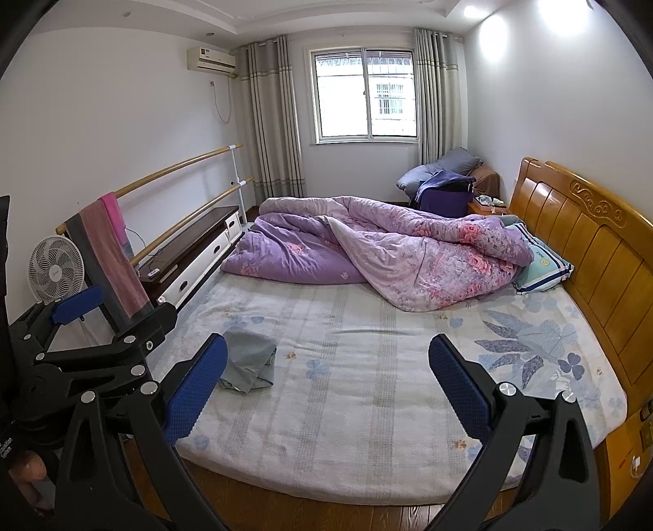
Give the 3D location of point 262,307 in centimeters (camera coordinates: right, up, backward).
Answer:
(-27.6, -16.5, -107.5)

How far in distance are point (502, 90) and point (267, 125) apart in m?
2.923

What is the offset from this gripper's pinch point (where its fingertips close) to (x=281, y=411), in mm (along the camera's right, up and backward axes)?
(-132, -389, -537)

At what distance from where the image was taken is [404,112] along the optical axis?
9.061 feet

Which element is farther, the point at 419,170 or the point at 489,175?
the point at 419,170

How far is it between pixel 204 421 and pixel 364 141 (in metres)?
3.285

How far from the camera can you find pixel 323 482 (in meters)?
0.475

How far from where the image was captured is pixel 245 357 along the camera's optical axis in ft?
2.535

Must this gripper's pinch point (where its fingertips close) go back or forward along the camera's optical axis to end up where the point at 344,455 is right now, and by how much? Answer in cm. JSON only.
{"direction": "forward", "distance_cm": 40.8}

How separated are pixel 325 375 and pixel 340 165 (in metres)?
2.963

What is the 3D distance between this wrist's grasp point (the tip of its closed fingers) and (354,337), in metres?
0.813

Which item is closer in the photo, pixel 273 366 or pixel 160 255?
pixel 273 366

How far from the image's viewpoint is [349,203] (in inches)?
65.49

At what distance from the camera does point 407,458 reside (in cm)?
50.5

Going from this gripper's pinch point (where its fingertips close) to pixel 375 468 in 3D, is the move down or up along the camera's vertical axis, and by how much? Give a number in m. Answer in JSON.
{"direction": "down", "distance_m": 0.478}

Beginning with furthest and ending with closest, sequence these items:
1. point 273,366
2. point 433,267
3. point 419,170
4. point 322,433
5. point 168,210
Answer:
point 419,170 > point 168,210 > point 433,267 > point 273,366 > point 322,433

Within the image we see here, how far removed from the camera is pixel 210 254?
216.7 centimetres

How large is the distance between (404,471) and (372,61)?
3.809m

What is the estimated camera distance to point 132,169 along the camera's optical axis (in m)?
1.498

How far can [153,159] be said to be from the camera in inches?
67.78

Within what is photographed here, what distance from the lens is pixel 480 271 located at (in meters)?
0.958

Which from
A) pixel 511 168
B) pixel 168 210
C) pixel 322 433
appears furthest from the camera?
pixel 168 210

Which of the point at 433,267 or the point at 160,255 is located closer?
the point at 433,267

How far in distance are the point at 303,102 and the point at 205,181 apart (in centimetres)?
163.3

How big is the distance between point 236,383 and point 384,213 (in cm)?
119.9

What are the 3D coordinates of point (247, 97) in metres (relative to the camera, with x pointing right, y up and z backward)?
(-1.087, 2.397, -2.813)

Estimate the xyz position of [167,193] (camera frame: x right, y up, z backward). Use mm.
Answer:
(-1520, 728, -2016)
